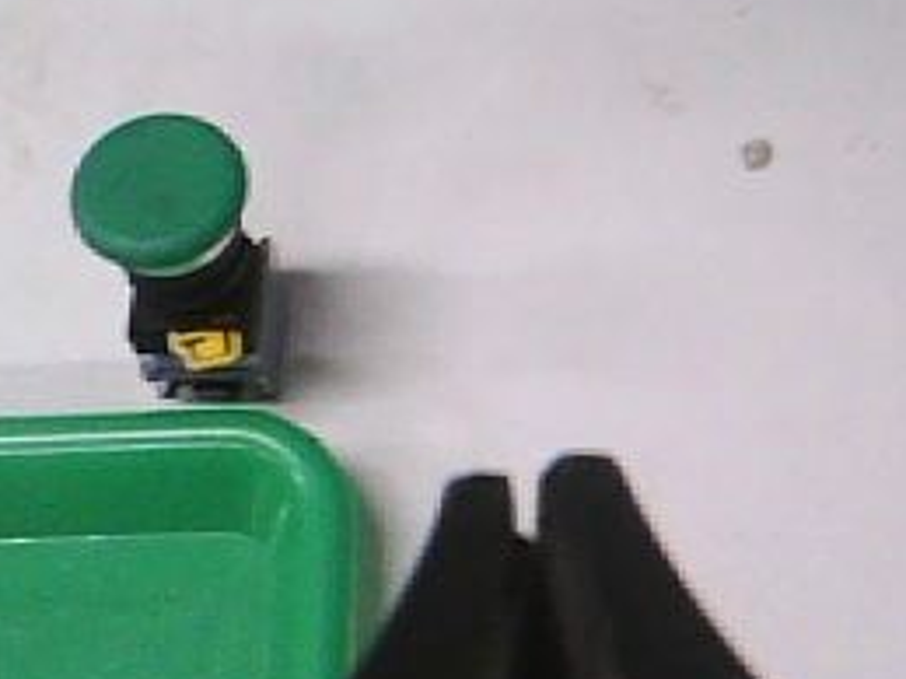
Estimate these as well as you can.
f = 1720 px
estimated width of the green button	4 cm
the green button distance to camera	37 cm
